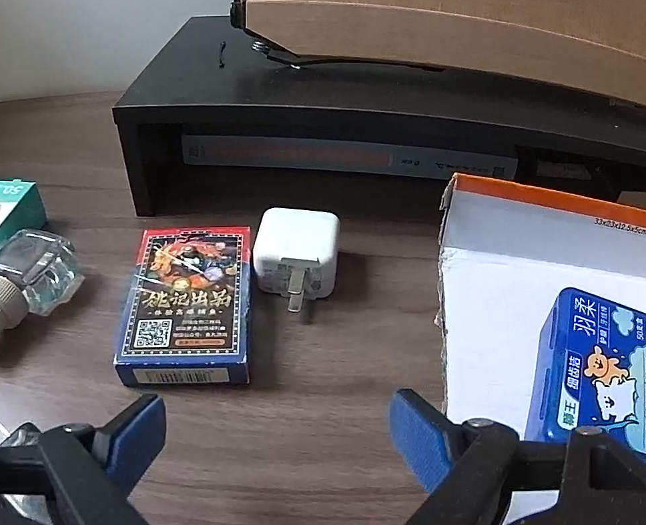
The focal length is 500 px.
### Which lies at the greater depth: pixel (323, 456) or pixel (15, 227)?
Pixel (15, 227) is further away.

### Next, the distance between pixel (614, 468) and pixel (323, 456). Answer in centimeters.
About 13.5 cm, straight-line.

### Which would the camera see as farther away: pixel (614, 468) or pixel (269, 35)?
Pixel (269, 35) is deeper.

